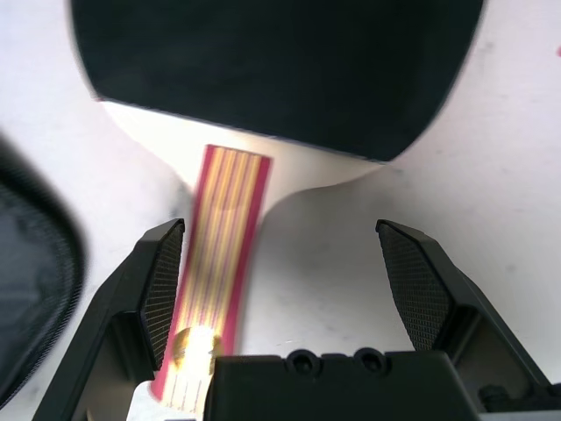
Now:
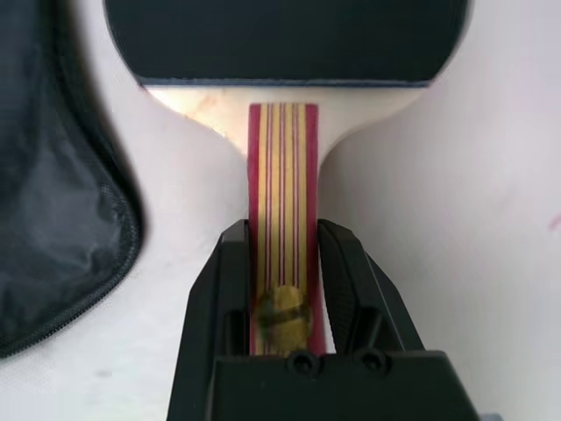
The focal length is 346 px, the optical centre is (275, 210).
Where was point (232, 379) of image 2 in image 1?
on the gripper
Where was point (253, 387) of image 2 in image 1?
on the gripper
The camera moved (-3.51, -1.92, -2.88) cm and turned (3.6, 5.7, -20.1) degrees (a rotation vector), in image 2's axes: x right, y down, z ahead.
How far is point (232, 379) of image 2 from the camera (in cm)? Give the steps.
Match in image 1: it moves with the camera, so can't triangulate
Depth by eye ~ 6.2 cm
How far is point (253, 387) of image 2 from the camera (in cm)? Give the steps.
Match in image 1: it moves with the camera, so can't triangulate
Depth by eye ~ 6.1 cm
